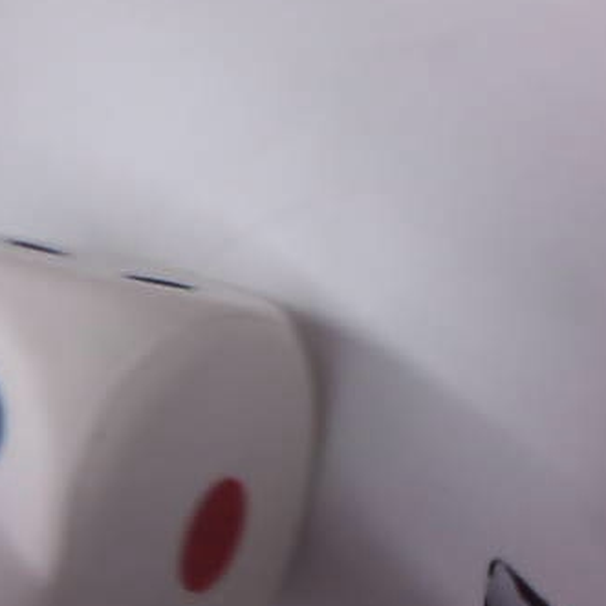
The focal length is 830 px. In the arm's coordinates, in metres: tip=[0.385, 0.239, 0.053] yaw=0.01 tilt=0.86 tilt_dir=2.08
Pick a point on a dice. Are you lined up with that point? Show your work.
Dice: at (43, 454)
Where the gripper would land if lowered vertically: (418, 498)
Error right in the picture: about -0.026 m
Error up in the picture: about 0.011 m
Picture right, in the arm's axes = (cos(yaw), sin(yaw)) = (cos(0.01), sin(0.01)) = (1.000, 0.010)
Picture up, in the arm's axes = (-sin(yaw), cos(yaw)) = (-0.010, 1.000)
Move = error right * picture right + error up * picture up = -0.026 * (1.000, 0.010) + 0.011 * (-0.010, 1.000) = (-0.026, 0.011) m
Goal = tip + move = (0.385, 0.239) + (-0.026, 0.011) = (0.359, 0.250) m
Distance to move = sqrt((-0.026)^2 + 0.011^2) = 0.028 m
Lined up (within 0.02 m)? 0.028 >= 0.02, so no
